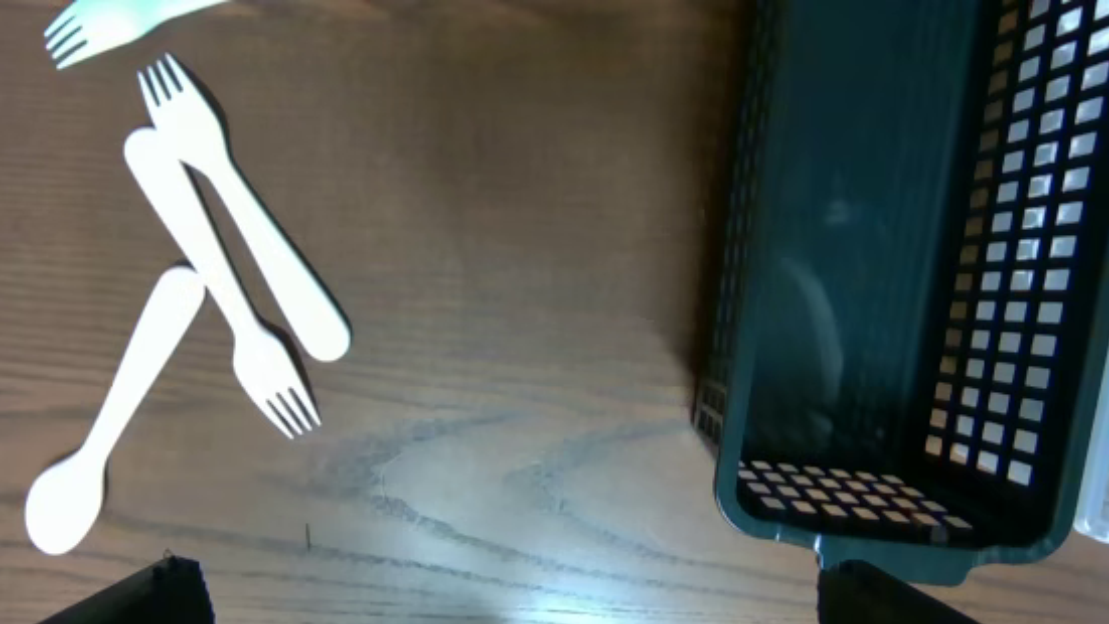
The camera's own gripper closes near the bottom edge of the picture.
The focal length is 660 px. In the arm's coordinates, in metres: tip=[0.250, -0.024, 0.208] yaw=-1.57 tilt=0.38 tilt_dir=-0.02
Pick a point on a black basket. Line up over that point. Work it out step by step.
Black basket: pixel (938, 170)
Where the gripper would land: (499, 399)
Error right in the picture ≈ 0.203 m
Error up in the picture ≈ 0.110 m
Picture right, in the arm's axes = (cos(yaw), sin(yaw)) = (cos(-1.57), sin(-1.57)) = (0.001, -1.000)
Picture up, in the arm's axes = (-sin(yaw), cos(yaw)) = (1.000, 0.001)
Move = error right × picture right + error up × picture up = 0.203 × (0.001, -1.000) + 0.110 × (1.000, 0.001) = (0.110, -0.203) m
New position = tip + move = (0.250, -0.024) + (0.110, -0.203) = (0.360, -0.227) m
Distance to move = √(0.110² + (-0.203)²) = 0.231 m
Lined up to begin with (within 0.02 m)? 0.231 ≥ 0.02, so no
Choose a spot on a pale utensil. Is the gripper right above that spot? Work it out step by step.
Pale utensil: pixel (184, 117)
Where the gripper would land: (499, 399)
Error right in the picture ≈ -0.149 m
Error up in the picture ≈ 0.131 m
Picture right, in the arm's axes = (cos(yaw), sin(yaw)) = (cos(-1.57), sin(-1.57)) = (0.001, -1.000)
Picture up, in the arm's axes = (-sin(yaw), cos(yaw)) = (1.000, 0.001)
Move = error right × picture right + error up × picture up = -0.149 × (0.001, -1.000) + 0.131 × (1.000, 0.001) = (0.131, 0.149) m
New position = tip + move = (0.250, -0.024) + (0.131, 0.149) = (0.381, 0.125) m
Distance to move = √(0.131² + 0.149²) = 0.198 m
Lined up (within 0.02 m)? 0.198 ≥ 0.02, so no
